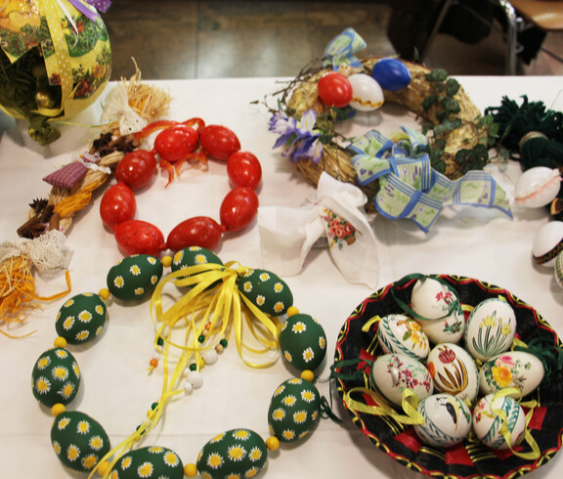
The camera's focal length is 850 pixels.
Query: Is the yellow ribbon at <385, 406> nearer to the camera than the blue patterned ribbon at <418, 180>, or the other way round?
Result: Looks like the yellow ribbon.
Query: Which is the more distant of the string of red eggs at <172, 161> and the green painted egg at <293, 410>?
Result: The string of red eggs is farther.
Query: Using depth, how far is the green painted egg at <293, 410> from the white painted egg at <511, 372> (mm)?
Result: 190 millimeters or so.
